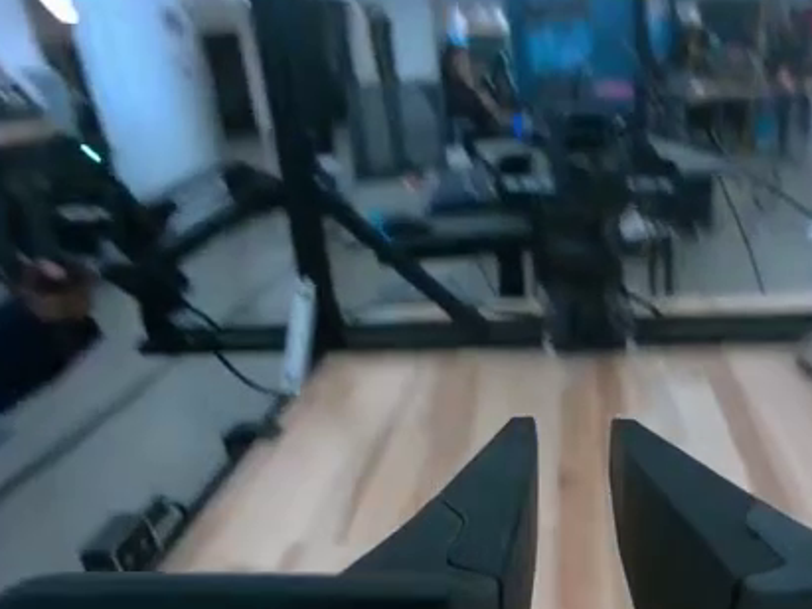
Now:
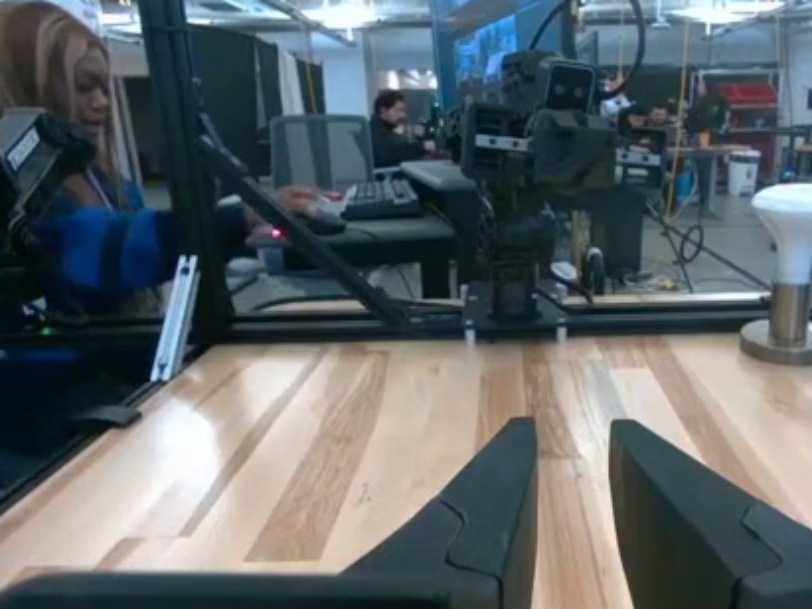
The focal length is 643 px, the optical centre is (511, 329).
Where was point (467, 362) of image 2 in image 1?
[547, 376]
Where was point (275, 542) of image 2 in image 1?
hidden
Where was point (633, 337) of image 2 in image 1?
[696, 349]
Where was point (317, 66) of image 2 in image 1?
[386, 22]
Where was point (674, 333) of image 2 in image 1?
[735, 344]
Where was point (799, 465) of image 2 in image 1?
out of view
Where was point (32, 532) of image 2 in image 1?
[227, 535]
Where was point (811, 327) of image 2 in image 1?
out of view
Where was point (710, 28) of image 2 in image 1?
out of view
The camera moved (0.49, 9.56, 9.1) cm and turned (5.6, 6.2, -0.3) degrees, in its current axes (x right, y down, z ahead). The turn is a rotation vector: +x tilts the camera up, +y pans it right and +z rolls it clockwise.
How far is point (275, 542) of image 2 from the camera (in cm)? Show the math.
In image 1: hidden, so can't triangulate
Estimated depth ~ 39.2 cm
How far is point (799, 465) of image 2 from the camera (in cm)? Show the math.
In image 1: out of view, so can't triangulate
Estimated depth ~ 46.9 cm
